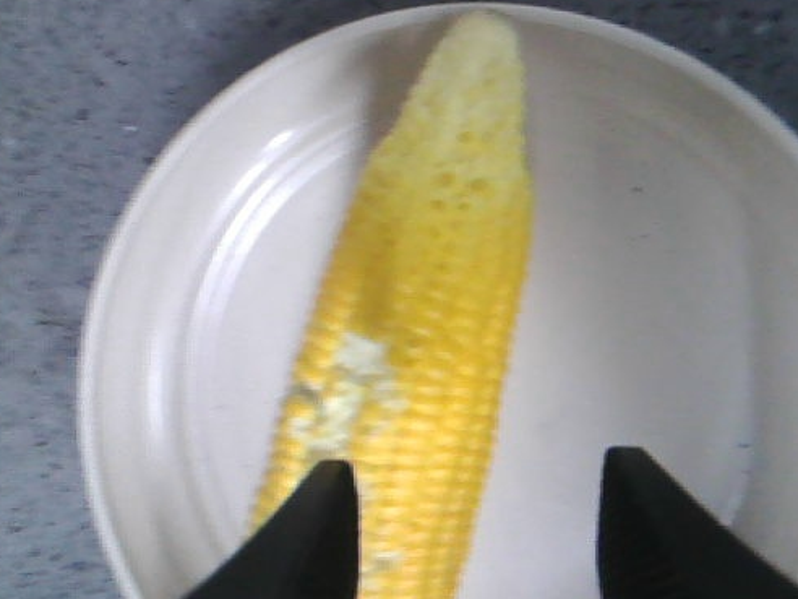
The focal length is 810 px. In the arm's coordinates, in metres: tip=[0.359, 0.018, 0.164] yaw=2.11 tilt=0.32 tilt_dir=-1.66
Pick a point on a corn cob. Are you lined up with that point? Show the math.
Corn cob: at (420, 354)
Spot straight below the gripper: (552, 365)
Error right in the image ≈ -0.022 m
Error up in the image ≈ 0.010 m
Image right, in the arm's axes = (cos(yaw), sin(yaw)) = (cos(2.11), sin(2.11)) = (-0.513, 0.858)
Image up, in the arm's axes = (-sin(yaw), cos(yaw)) = (-0.858, -0.513)
Move = error right × image right + error up × image up = -0.022 × (-0.513, 0.858) + 0.010 × (-0.858, -0.513) = (0.003, -0.024) m
Target = tip + move = (0.359, 0.018) + (0.003, -0.024) = (0.362, -0.006) m
Length of the move = √(0.003² + (-0.024)²) = 0.024 m
Lined up (within 0.02 m)? 0.024 ≥ 0.02, so no
